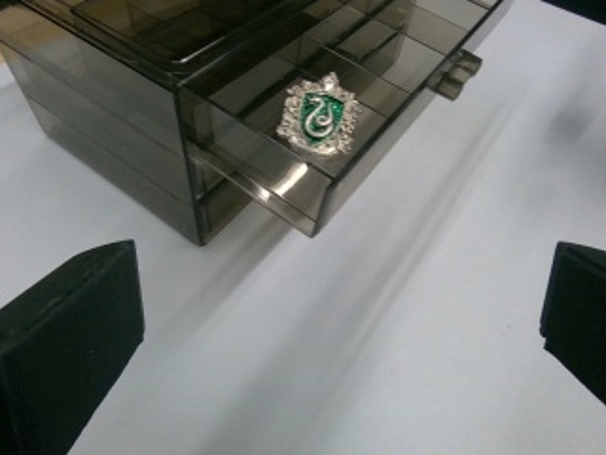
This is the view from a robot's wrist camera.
Prompt: I'd like to know the width of the small metal badge.
1. 1.9 inches 2. 1.2 inches
Response: 2. 1.2 inches

